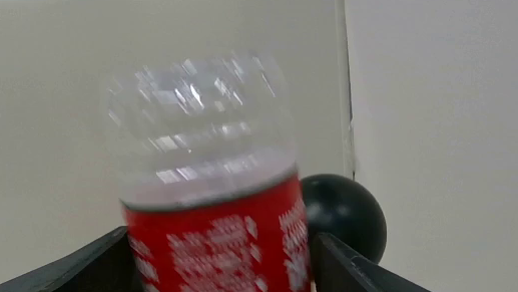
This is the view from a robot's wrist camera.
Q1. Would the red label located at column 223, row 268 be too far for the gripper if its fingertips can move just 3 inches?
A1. no

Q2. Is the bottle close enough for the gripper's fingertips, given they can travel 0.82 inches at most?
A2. no

